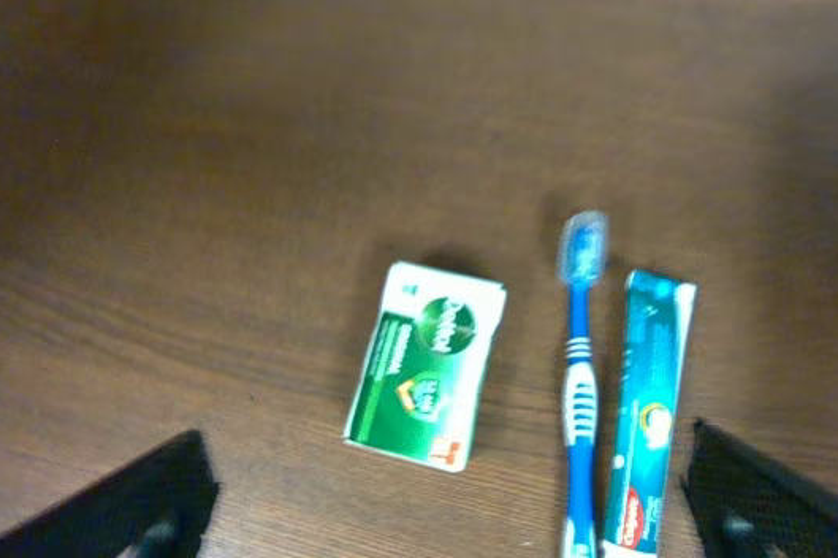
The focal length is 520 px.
> Turn this photo upside down. Is the teal toothpaste tube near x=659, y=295 then to the right or left of the gripper?
left
> Reading the camera's view from left to right, is the gripper reached before the teal toothpaste tube?
yes
